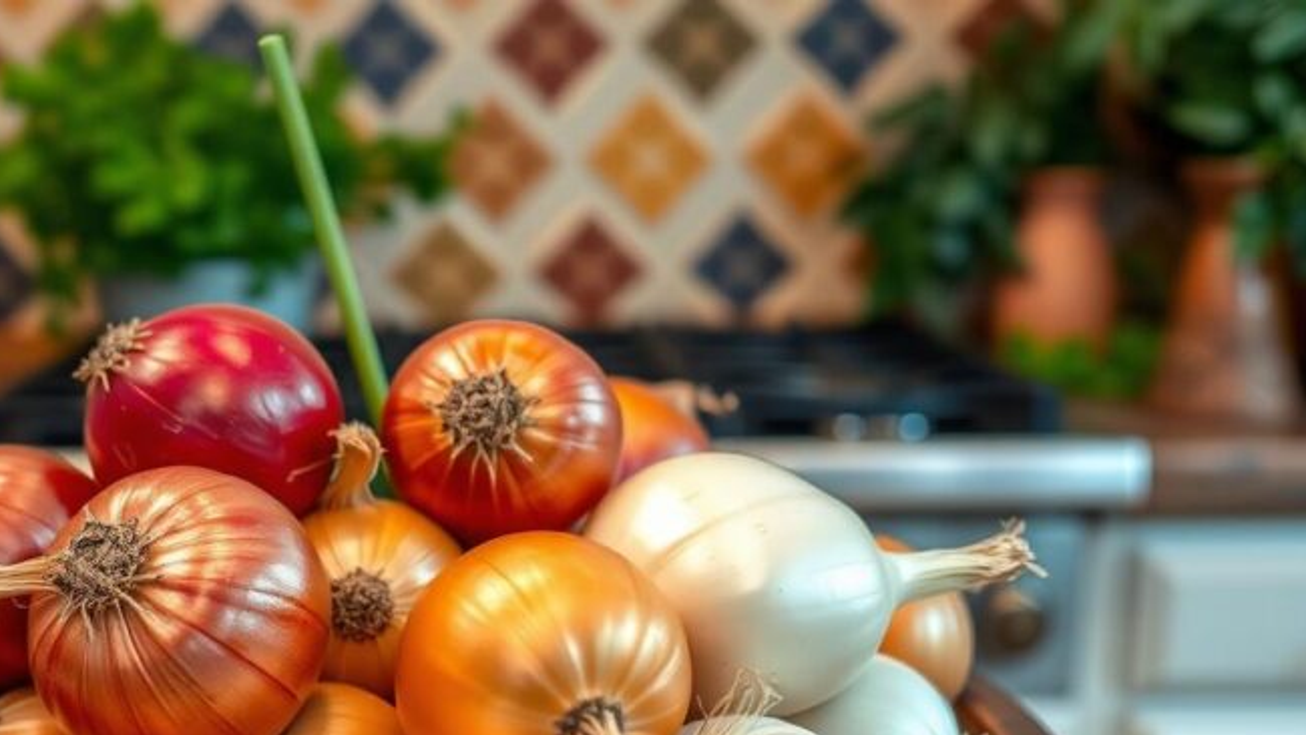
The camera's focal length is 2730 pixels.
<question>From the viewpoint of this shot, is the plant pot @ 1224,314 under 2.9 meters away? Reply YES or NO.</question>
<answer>YES.</answer>
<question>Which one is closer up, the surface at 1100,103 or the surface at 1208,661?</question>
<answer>The surface at 1208,661 is nearer the lens.</answer>
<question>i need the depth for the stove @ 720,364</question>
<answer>Somewhere near 2.03 meters.</answer>
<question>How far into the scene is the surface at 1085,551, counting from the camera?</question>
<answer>Around 1.89 meters.</answer>
